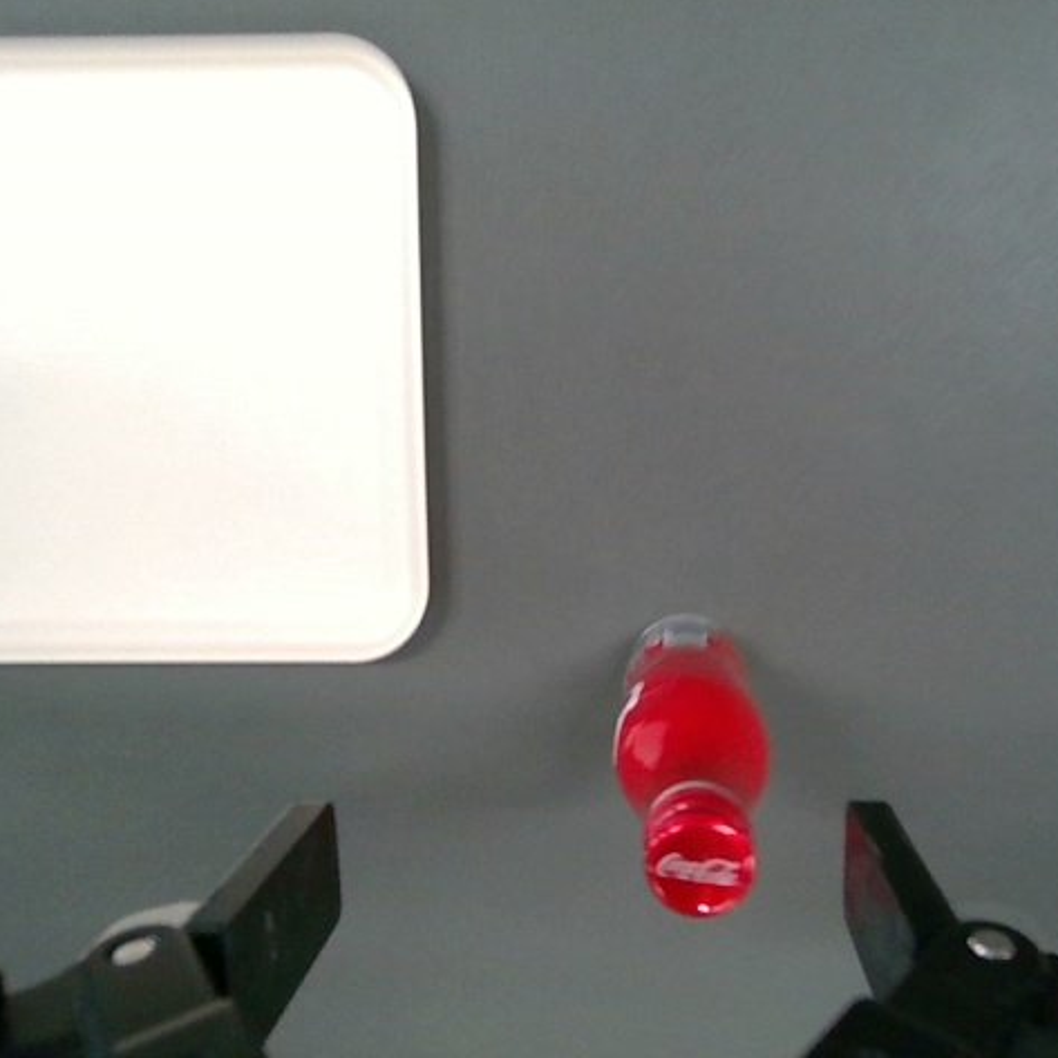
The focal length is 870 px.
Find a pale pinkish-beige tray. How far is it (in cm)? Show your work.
Location: (159, 345)
Edges: (169, 39), (169, 663)
Span in pixels = 663 - 39 = 624 px
Physical span ≈ 27.4 cm
Distance = focal length × physical span / span in pixels = 870 × 27.4 / 624 = 38.2 cm
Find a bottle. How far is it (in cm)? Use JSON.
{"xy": [692, 734], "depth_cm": 27.0}
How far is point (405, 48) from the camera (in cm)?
37.0
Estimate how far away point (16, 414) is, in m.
0.381
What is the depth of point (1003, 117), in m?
0.373
